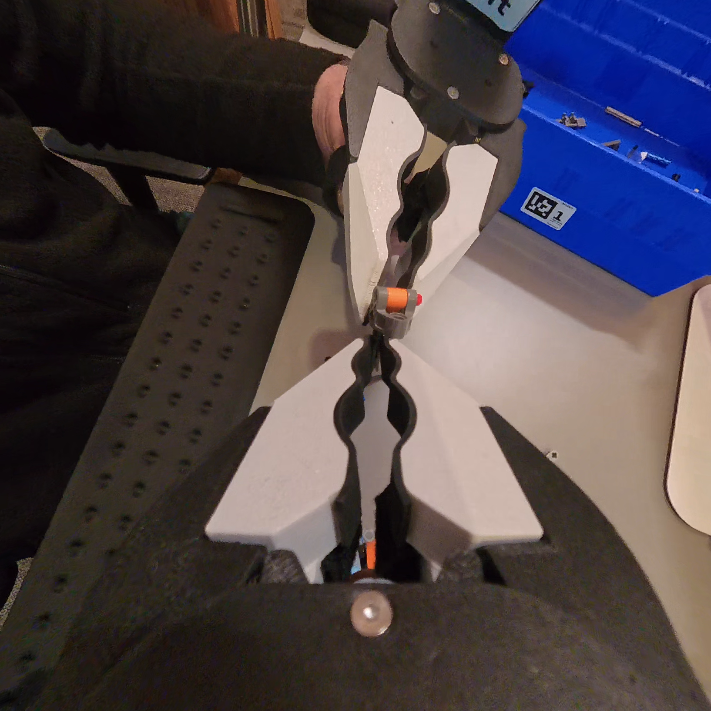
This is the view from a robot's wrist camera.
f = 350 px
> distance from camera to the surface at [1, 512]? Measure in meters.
0.24
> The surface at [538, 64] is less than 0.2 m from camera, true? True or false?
False
